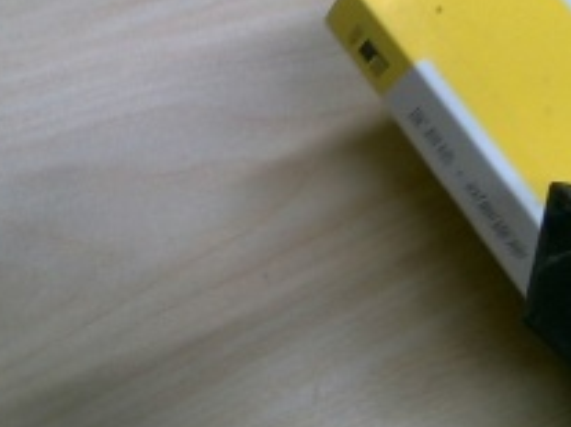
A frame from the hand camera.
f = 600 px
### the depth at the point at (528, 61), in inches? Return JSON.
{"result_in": 4.9}

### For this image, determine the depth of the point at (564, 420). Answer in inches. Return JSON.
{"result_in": 6.4}

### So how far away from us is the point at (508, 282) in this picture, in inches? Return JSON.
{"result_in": 6.7}

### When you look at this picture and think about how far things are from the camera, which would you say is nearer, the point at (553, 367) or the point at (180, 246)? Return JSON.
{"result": "point at (180, 246)"}

